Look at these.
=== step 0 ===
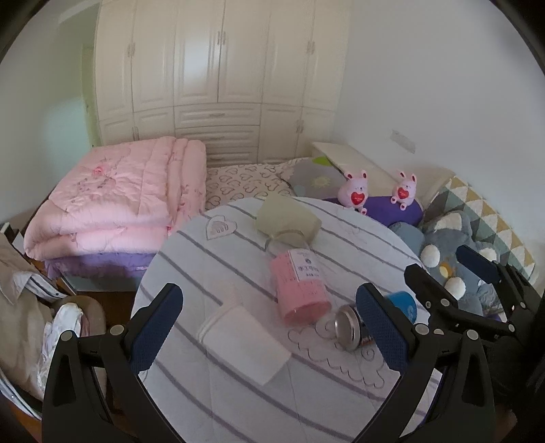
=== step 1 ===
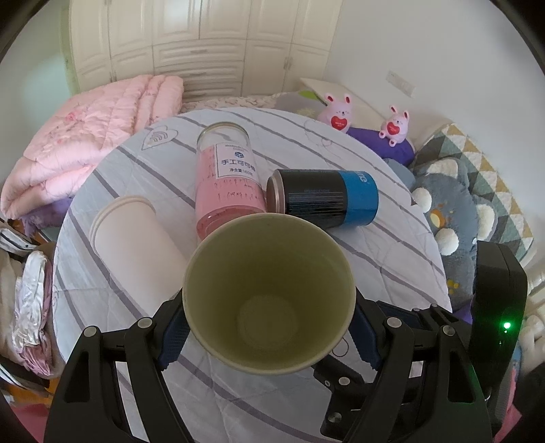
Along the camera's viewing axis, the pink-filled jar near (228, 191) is 17 centimeters out.
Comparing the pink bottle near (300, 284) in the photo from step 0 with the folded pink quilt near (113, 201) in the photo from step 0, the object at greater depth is the folded pink quilt.
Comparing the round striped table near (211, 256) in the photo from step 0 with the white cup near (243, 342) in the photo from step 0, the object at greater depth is the round striped table.
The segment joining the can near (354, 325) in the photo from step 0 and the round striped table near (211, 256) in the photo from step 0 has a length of 24 centimeters.
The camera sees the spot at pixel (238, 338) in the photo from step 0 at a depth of 19 centimeters.
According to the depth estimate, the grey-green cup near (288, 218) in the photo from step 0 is 34 centimeters from the camera.
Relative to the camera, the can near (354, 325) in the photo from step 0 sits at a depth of 21 centimeters.
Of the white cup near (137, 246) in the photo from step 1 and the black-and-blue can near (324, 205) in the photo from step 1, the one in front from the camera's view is the white cup.
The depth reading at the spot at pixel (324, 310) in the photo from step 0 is 25 centimeters.
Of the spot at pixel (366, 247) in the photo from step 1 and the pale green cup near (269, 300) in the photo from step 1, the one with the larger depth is the spot at pixel (366, 247) in the photo from step 1.
